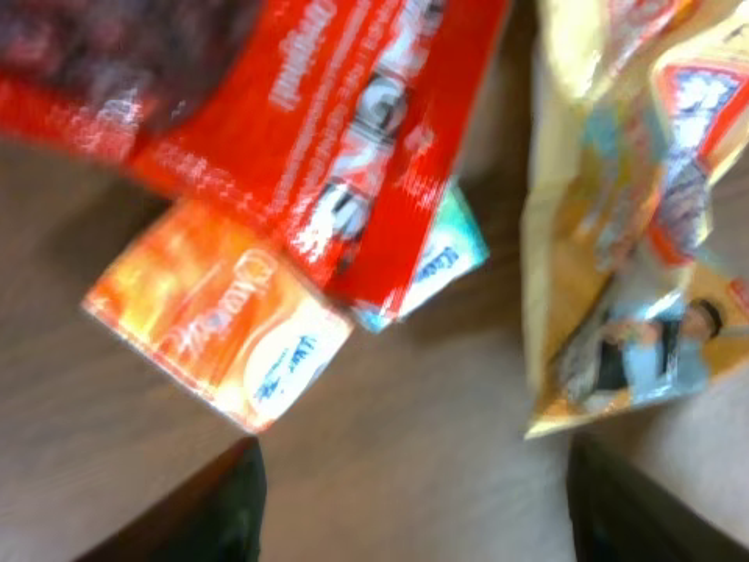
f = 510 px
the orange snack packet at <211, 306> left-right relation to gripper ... left
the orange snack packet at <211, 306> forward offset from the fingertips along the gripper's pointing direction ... 7.8 centimeters
